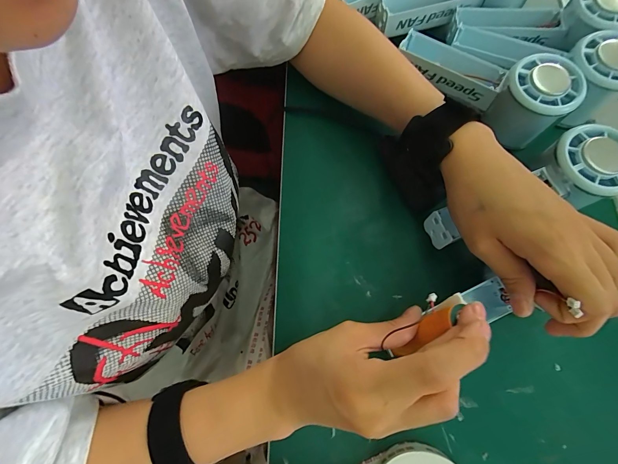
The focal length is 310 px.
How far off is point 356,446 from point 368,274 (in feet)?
0.424

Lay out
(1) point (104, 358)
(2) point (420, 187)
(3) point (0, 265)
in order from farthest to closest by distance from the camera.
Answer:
(2) point (420, 187) → (1) point (104, 358) → (3) point (0, 265)

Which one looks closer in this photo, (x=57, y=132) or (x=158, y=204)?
(x=57, y=132)

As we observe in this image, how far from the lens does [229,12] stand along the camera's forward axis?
0.783 ft

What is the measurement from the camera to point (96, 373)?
0.187 metres

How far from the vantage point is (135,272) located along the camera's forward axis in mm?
178

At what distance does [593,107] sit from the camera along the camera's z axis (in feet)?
0.920

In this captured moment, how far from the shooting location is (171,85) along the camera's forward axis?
0.608 ft

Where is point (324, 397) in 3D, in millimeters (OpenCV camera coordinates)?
(8, 89, 167)

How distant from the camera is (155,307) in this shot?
196 mm

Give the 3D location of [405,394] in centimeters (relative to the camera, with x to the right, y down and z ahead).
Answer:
(4.4, 7.4, 14.2)

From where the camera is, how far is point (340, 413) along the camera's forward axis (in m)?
0.160

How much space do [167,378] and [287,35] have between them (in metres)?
0.392

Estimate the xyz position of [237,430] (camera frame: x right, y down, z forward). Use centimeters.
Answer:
(-4.5, 12.4, 19.3)

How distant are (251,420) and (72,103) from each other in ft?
0.668

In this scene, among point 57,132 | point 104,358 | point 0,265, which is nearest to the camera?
point 0,265

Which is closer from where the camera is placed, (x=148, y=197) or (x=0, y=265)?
(x=0, y=265)

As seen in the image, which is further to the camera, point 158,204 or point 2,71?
point 158,204

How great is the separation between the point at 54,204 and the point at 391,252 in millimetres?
232

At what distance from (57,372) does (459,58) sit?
14.84 inches

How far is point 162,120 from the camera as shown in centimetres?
19.0

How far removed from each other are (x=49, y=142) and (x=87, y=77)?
3.7cm

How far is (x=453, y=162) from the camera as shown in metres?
0.203
